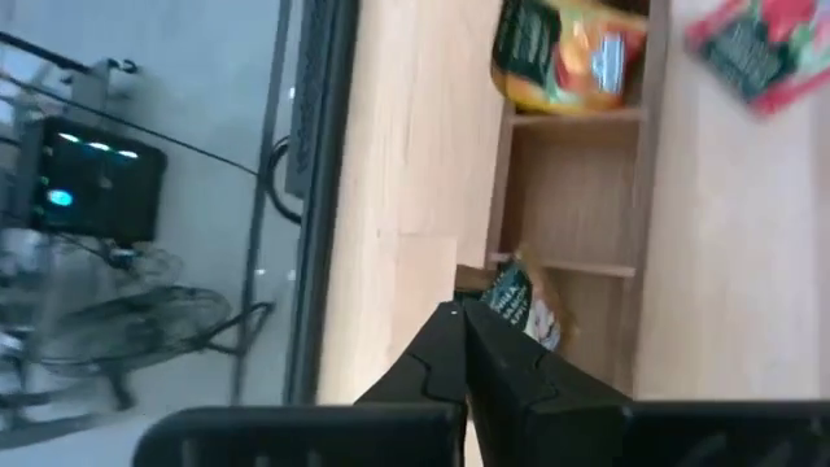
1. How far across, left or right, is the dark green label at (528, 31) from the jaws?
4.4 centimetres to the right
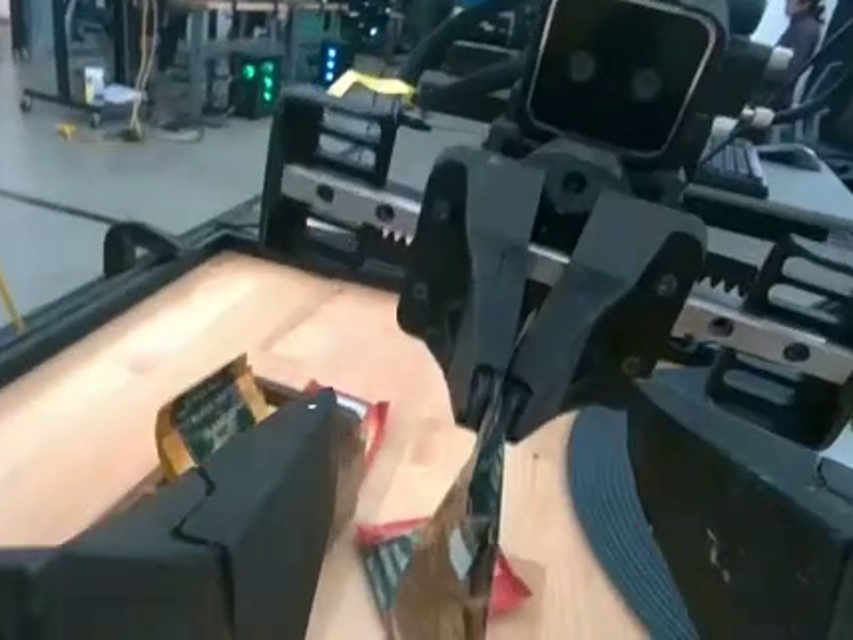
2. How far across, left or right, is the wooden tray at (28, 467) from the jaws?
22.3 centimetres to the left
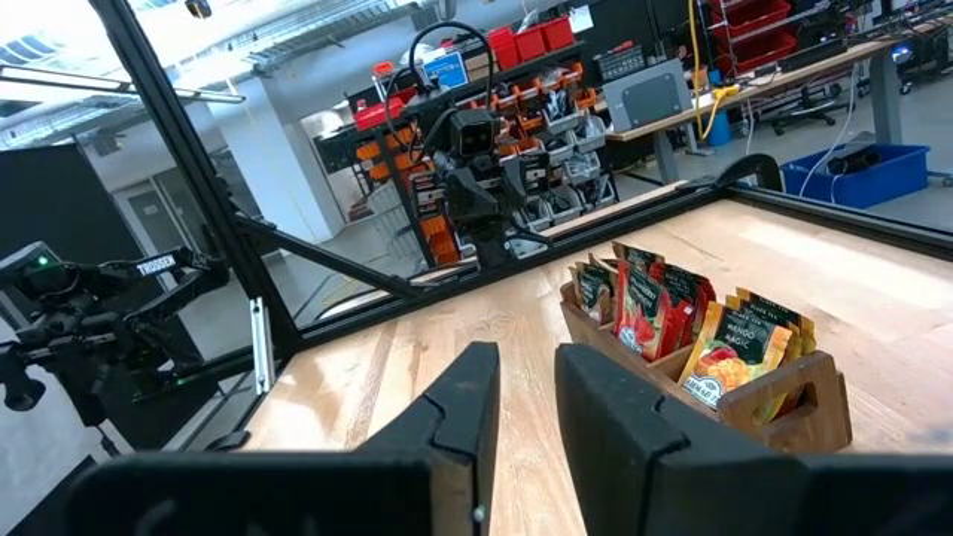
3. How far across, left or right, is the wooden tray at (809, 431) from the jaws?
17.2 centimetres to the right
